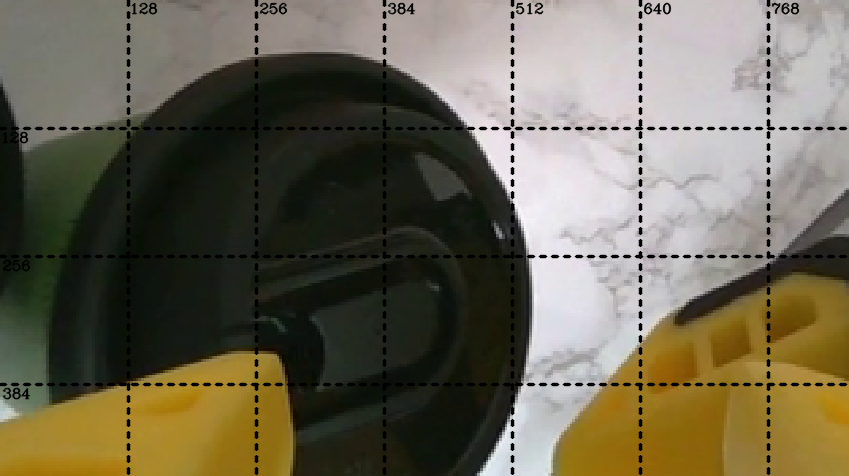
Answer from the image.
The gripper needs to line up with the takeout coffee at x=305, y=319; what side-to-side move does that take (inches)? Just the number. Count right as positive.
-1.2
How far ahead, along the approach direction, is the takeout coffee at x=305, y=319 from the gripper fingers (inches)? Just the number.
1.4
